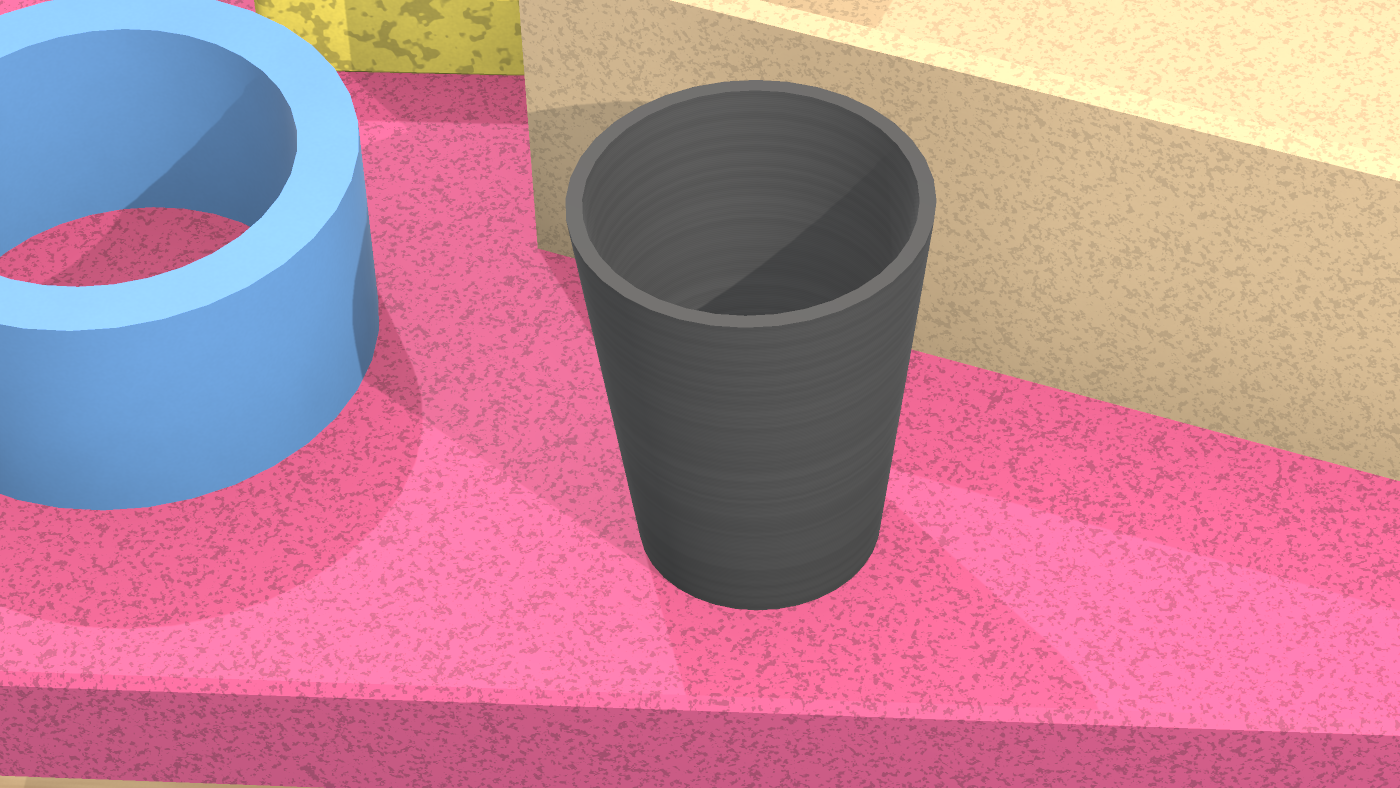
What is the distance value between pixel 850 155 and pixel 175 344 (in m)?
0.132

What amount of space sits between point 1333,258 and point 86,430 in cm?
23.7

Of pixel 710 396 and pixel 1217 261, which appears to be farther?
pixel 1217 261

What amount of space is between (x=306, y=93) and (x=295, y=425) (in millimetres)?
66

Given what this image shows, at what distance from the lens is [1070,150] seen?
790 millimetres

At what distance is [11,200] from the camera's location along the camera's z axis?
865 mm

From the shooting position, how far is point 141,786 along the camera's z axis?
158.0 centimetres

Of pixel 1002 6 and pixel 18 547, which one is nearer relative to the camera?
pixel 18 547

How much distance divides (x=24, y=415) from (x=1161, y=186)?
0.720ft

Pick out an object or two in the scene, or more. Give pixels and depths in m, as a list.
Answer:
- cup [754, 397]: 0.744 m

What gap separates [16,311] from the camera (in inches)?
31.03

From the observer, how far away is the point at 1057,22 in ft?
2.986

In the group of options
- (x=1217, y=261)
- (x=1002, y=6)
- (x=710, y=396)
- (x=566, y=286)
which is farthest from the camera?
(x=1002, y=6)

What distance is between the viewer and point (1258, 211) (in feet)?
2.563

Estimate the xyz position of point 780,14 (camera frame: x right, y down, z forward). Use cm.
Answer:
(1.5, -7.2, 80.2)

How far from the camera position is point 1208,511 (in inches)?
31.84

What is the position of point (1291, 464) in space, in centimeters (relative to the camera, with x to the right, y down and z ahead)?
(11.5, 1.4, 81.7)

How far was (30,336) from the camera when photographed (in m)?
0.786
